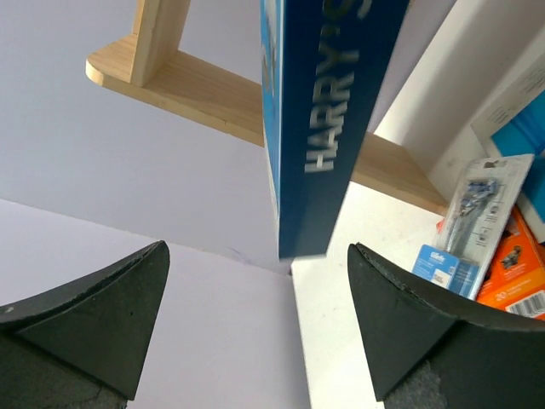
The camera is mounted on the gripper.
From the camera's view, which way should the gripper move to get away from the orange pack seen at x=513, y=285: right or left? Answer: left
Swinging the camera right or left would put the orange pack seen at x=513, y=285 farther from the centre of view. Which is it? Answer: left
